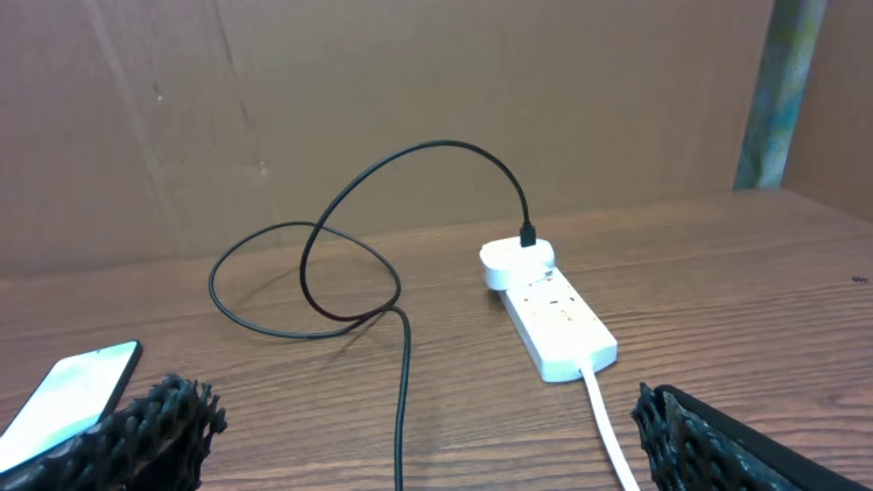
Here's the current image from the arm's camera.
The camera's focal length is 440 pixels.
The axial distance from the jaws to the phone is 21 centimeters.
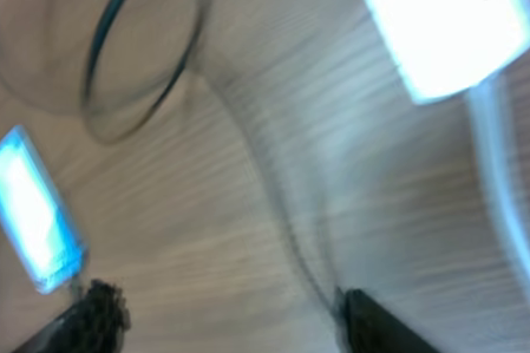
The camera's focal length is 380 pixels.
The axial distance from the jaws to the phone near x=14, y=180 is 30 centimeters.
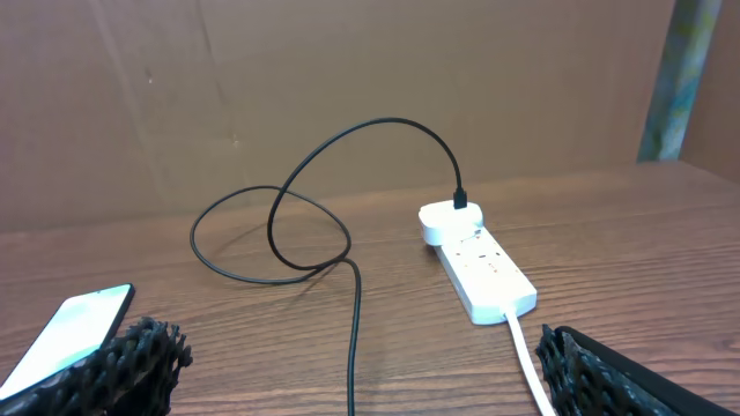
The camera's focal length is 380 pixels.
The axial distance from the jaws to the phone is 23 centimeters.
